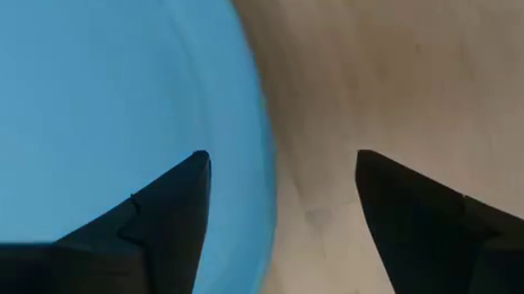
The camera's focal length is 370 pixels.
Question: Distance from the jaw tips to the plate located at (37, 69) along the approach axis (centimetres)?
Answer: Close to 5.1cm.

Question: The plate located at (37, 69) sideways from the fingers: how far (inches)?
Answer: Roughly 4.0in to the left.

